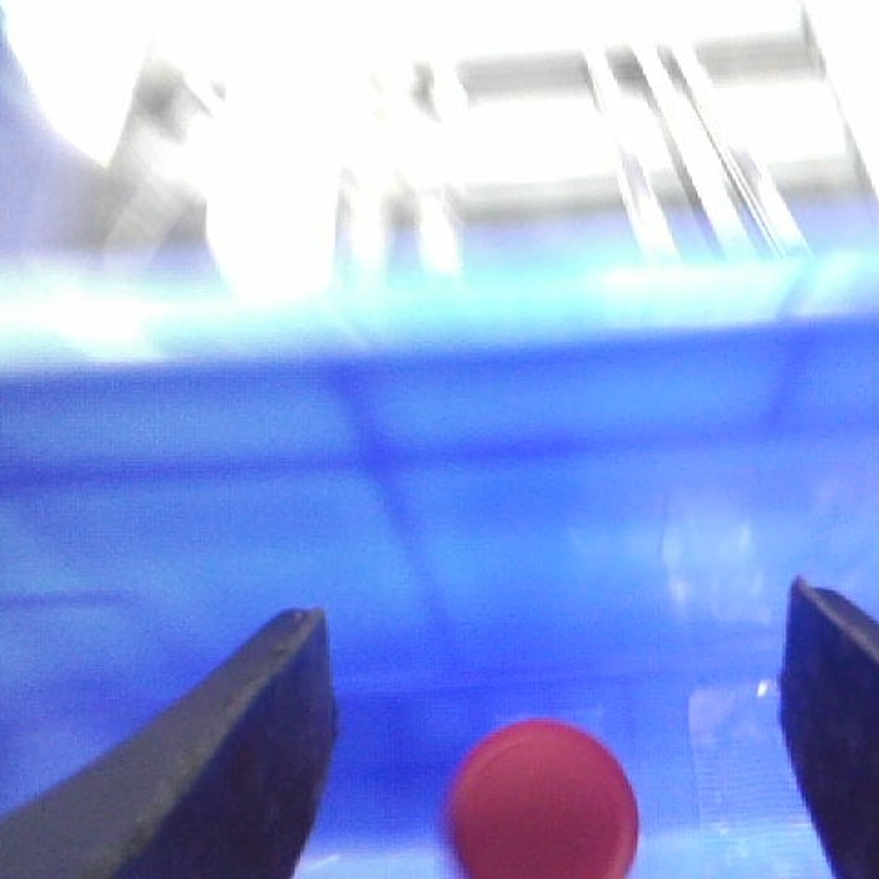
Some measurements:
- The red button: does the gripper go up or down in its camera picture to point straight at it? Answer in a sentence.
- Aiming the end effector at the red button requires, in the camera image, a move down.
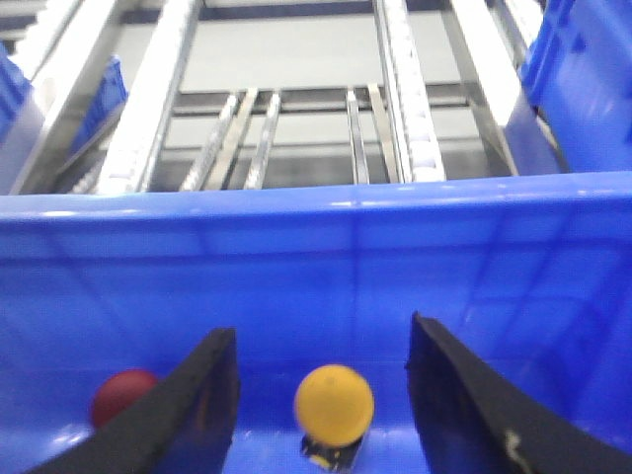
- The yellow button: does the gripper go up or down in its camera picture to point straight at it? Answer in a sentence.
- Aiming the end effector at the yellow button requires, in the camera image, a move down.
